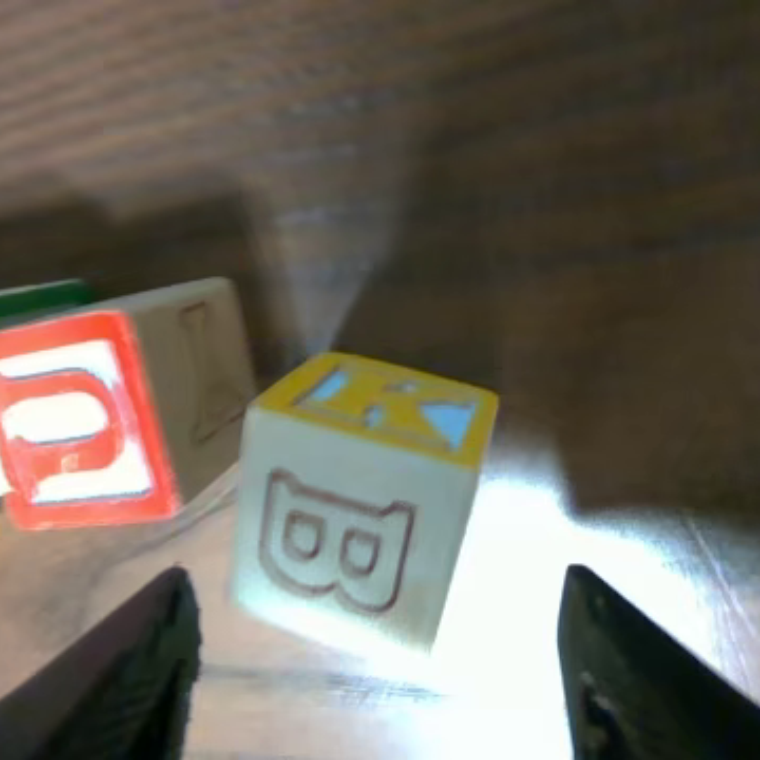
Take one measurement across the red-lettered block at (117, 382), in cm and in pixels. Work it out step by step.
Actual size ≈ 3.1 cm
Edge pixels: (99, 302), (148, 521)
Size in pixels = √((148 - 99)² + (521 - 302)²) = 224 px
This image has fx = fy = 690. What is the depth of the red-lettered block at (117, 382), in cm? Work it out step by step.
Depth = focal length · actual size / size in pixels = 690 · 3.1 / 224 = 9.5 cm
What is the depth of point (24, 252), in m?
0.126
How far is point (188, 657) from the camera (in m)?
0.092
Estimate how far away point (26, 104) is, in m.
0.118
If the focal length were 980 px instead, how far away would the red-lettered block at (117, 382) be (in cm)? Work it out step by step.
Depth = focal length · actual size / size in pixels = 980 · 3.1 / 224 = 13.6 cm
